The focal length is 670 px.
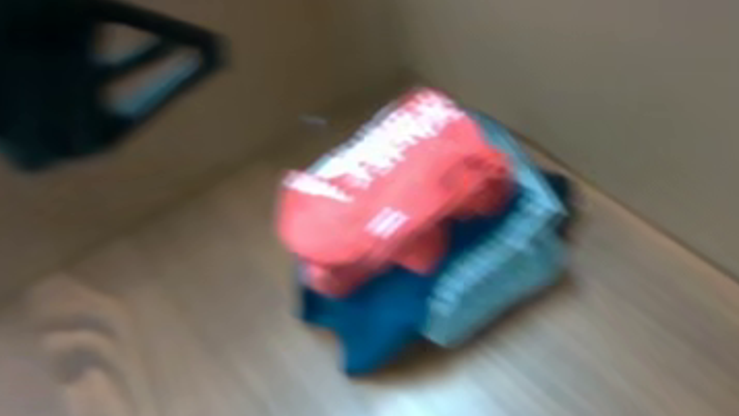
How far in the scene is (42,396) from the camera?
813mm

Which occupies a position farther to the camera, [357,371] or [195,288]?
[195,288]

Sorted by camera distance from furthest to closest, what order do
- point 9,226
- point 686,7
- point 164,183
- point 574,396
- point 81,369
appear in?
point 164,183 > point 9,226 > point 81,369 > point 574,396 > point 686,7

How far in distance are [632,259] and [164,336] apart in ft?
1.820

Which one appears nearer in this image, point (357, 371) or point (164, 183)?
point (357, 371)

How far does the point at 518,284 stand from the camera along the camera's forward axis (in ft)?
2.332

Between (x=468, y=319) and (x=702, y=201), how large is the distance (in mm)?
270

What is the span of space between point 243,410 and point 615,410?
384 millimetres

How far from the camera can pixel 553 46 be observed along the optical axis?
2.423ft

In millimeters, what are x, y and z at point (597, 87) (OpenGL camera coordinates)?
(246, 129, -707)

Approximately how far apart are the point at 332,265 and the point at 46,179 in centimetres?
45.2

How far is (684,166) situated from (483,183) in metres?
0.205

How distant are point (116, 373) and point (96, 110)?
1.953ft

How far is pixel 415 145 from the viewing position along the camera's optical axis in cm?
73.8

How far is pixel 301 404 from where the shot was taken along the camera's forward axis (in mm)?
705

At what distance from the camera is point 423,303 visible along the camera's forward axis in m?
0.666

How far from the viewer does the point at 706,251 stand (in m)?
0.680

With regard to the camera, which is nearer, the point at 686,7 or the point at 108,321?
the point at 686,7

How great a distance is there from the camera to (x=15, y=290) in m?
0.959

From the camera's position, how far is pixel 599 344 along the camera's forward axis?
0.655 meters

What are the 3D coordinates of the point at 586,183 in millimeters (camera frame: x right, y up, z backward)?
(274, 31, -821)

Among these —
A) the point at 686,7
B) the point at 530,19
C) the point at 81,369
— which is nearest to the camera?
the point at 686,7

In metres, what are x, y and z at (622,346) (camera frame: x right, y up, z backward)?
(0.256, -0.140, -0.646)
